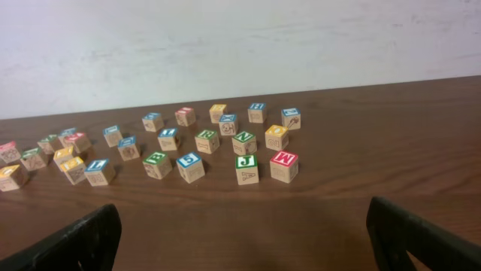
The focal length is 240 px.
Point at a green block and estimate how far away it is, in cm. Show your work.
Pixel: (246, 161)
Endpoints: (236, 162), (256, 160)
Span in the image = √((256 - 236)² + (162 - 160)²) = 20 px
Physical span ≈ 2.8 cm
Distance from the camera = focal length · physical span / span in the image = 240 · 2.8 / 20 = 33.6 cm
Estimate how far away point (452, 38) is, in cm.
51.4
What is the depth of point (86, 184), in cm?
39.7
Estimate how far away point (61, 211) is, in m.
0.352
